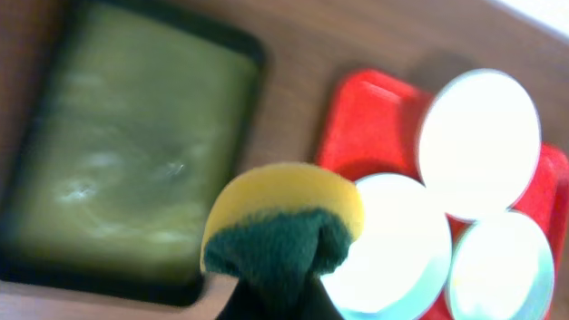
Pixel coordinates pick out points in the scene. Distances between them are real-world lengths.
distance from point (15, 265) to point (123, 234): 9.1 cm
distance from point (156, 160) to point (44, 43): 14.8 cm
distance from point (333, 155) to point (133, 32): 25.1 cm
